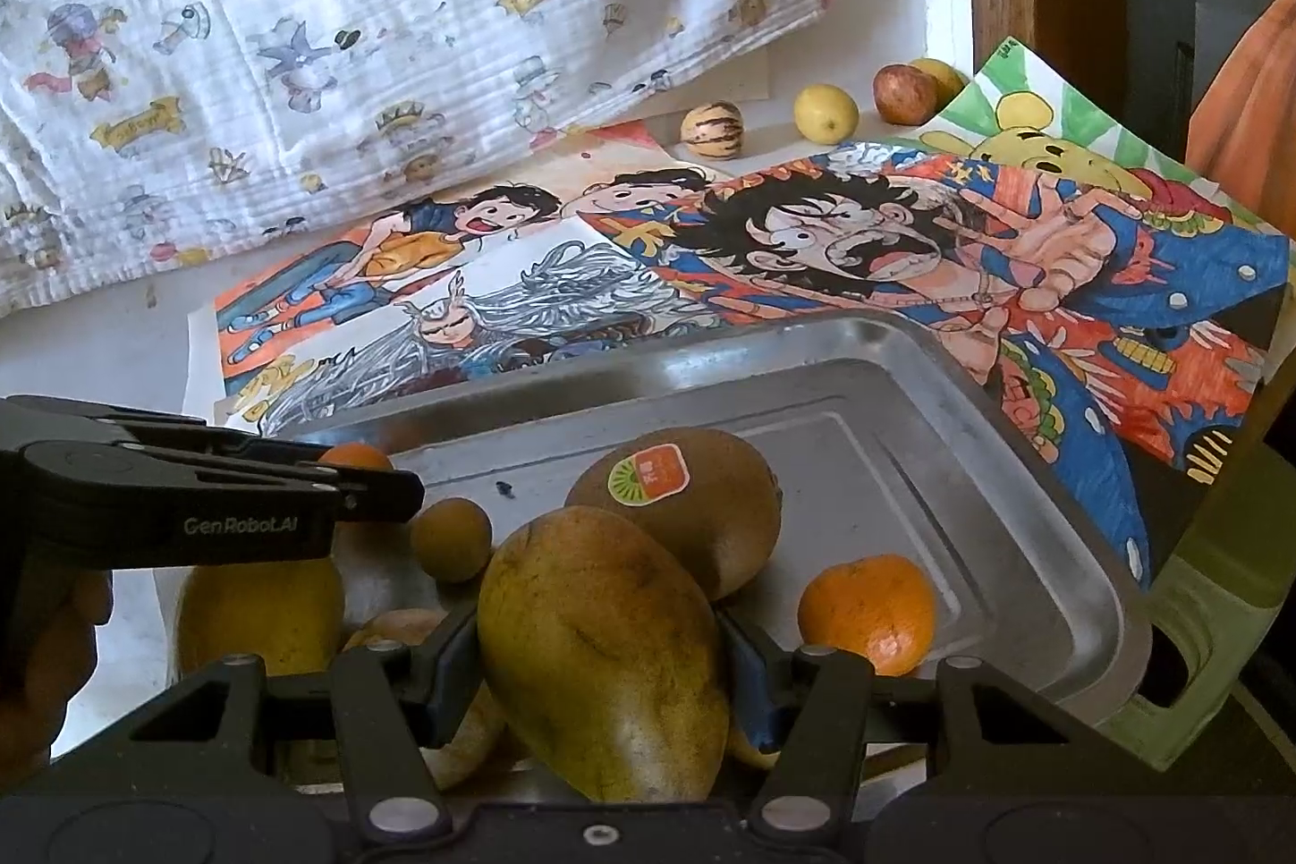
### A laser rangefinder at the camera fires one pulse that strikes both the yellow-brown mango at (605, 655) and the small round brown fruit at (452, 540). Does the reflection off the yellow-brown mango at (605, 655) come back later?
no

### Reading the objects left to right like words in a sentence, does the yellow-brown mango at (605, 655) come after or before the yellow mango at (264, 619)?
after

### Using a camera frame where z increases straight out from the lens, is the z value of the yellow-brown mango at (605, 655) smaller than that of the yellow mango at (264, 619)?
yes

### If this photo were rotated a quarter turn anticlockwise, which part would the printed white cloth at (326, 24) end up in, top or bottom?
bottom

